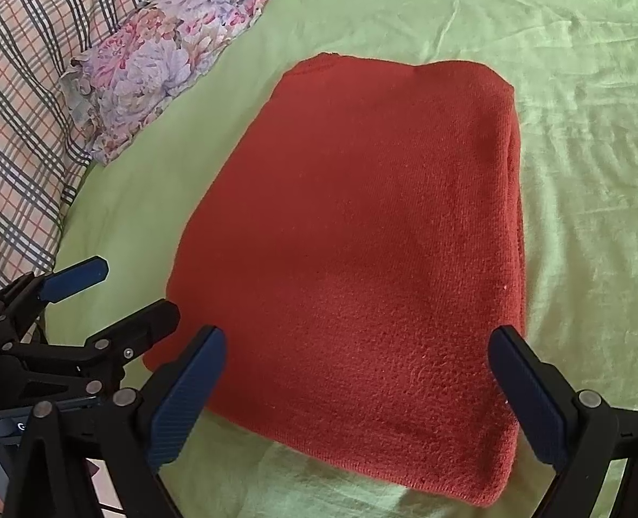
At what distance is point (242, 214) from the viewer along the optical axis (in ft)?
0.72

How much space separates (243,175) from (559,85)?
0.916 ft

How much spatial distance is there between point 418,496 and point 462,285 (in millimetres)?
108

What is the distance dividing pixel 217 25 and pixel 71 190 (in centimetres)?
40.8

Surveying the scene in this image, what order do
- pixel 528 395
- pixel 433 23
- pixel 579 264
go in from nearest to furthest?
1. pixel 528 395
2. pixel 579 264
3. pixel 433 23

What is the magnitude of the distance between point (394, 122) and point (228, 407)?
0.675ft

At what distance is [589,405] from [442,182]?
138mm

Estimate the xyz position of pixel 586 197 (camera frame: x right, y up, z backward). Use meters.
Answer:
(0.168, 0.037, -0.159)

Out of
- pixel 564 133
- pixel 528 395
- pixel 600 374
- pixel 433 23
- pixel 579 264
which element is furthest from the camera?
pixel 433 23

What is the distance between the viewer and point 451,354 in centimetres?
13.1

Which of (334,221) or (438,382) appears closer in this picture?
(438,382)

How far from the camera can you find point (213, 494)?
0.16 meters

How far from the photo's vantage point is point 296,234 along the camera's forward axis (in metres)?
0.20

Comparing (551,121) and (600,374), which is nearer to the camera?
(600,374)

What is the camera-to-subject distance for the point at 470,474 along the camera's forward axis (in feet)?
0.35

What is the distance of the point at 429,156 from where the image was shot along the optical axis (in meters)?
0.18

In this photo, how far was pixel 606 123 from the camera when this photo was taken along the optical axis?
0.561ft

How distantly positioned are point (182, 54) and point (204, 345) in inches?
24.17

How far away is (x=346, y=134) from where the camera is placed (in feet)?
0.72

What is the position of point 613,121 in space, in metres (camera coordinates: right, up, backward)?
(0.227, 0.105, -0.168)

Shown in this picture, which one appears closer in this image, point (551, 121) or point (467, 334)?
point (467, 334)

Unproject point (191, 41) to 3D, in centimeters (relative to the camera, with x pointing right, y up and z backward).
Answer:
(-25.3, 39.8, -49.8)

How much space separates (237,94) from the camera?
1.346ft
